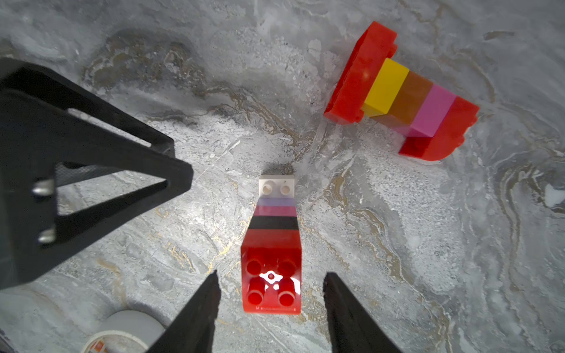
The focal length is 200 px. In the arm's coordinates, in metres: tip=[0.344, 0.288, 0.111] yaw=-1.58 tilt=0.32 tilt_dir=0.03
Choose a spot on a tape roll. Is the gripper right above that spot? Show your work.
Tape roll: at (130, 324)
Where the gripper would land: (275, 274)
Offset right in the image ≈ -0.155 m
Offset up in the image ≈ -0.117 m
Image right, in the arm's axes = (cos(yaw), sin(yaw)) = (cos(-1.58), sin(-1.58)) = (-0.009, -1.000)
Image up, in the arm's axes = (-sin(yaw), cos(yaw)) = (1.000, -0.009)
Move = offset right · image right + offset up · image up = -0.155 · (-0.009, -1.000) + (-0.117) · (1.000, -0.009) = (-0.116, 0.156) m
Target = tip + move = (0.344, 0.288) + (-0.116, 0.156) = (0.228, 0.444) m
Distance to move = √((-0.116)² + 0.156²) = 0.194 m
Lined up (within 0.02 m)? 0.194 ≥ 0.02, so no
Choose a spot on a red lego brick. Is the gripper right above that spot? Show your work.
Red lego brick: at (271, 248)
Where the gripper would land: (275, 274)
Offset right in the image ≈ -0.002 m
Offset up in the image ≈ 0.013 m
Image right, in the arm's axes = (cos(yaw), sin(yaw)) = (cos(-1.58), sin(-1.58)) = (-0.009, -1.000)
Image up, in the arm's axes = (-sin(yaw), cos(yaw)) = (1.000, -0.009)
Move = offset right · image right + offset up · image up = -0.002 · (-0.009, -1.000) + 0.013 · (1.000, -0.009) = (0.013, 0.002) m
Target = tip + move = (0.344, 0.288) + (0.013, 0.002) = (0.357, 0.290) m
Distance to move = √(0.013² + 0.002²) = 0.013 m
Lined up (within 0.02 m)? 0.013 < 0.02, so yes
